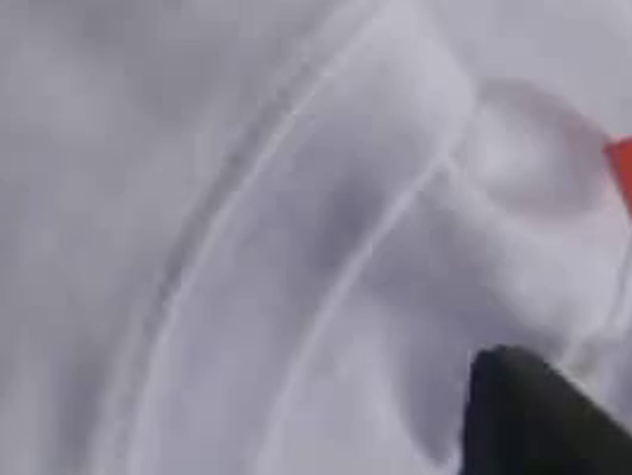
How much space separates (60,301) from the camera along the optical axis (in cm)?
20.9

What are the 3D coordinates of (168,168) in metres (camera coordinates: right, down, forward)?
(-0.027, -0.012, 0.211)

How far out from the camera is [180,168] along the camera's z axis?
0.211 meters

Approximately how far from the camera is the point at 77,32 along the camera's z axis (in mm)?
206

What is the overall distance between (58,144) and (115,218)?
0.055 ft

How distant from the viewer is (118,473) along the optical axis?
0.214 m

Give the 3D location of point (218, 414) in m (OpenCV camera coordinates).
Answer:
(-0.018, 0.032, 0.217)

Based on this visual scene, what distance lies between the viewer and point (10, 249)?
20.7 cm

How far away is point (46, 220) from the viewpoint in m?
0.207

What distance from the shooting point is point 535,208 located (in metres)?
0.224

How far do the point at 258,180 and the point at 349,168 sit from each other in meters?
0.017

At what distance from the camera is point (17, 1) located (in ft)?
0.666

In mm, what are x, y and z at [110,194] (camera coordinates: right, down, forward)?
(-37, -8, 209)

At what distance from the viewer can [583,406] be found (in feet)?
0.352

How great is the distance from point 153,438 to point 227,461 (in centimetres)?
1.4
